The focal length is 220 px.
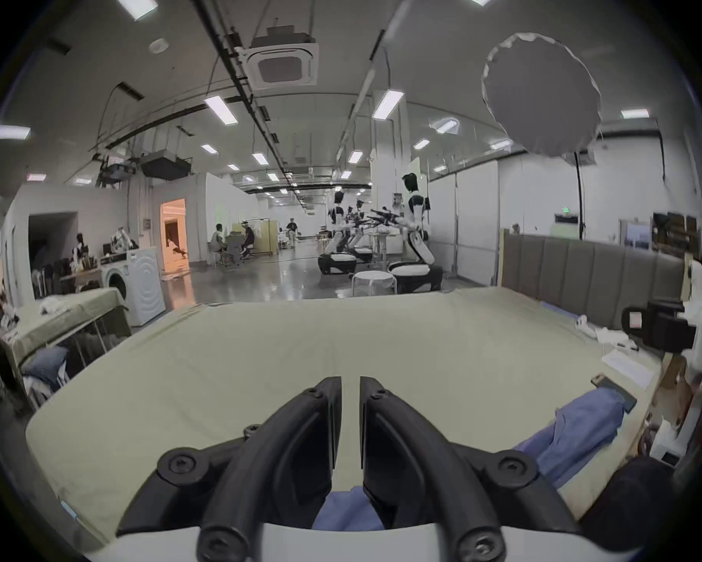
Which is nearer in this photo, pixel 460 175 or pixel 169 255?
pixel 460 175

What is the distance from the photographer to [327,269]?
405.6 centimetres

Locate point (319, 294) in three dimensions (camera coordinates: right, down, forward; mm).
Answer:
(-429, 190, 2985)

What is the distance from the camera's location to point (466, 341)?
616 mm

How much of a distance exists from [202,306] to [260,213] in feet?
23.374

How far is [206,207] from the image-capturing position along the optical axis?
5.789 meters

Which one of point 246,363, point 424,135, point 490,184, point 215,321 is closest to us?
point 246,363

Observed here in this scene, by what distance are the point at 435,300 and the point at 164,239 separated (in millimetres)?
8268

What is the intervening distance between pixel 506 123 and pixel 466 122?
8.049 m

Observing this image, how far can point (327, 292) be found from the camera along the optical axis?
3058 mm

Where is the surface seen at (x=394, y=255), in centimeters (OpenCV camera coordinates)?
(121.1, -72.7, 604.8)

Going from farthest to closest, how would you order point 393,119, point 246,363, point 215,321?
point 393,119 → point 215,321 → point 246,363

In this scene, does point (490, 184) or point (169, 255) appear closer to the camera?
point (490, 184)

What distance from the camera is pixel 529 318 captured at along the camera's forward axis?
730 millimetres

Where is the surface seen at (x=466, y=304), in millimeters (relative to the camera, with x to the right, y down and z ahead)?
(561, 111, 970)

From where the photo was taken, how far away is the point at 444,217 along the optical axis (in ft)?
12.215

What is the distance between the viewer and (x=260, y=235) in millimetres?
6962

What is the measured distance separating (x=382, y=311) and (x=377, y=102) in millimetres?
7094

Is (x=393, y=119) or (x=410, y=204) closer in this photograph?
(x=410, y=204)

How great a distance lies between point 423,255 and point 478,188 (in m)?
1.363

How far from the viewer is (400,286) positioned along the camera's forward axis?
2.728 metres

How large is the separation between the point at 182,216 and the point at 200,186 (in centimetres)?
120.5

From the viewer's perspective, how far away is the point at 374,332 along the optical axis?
72.7cm
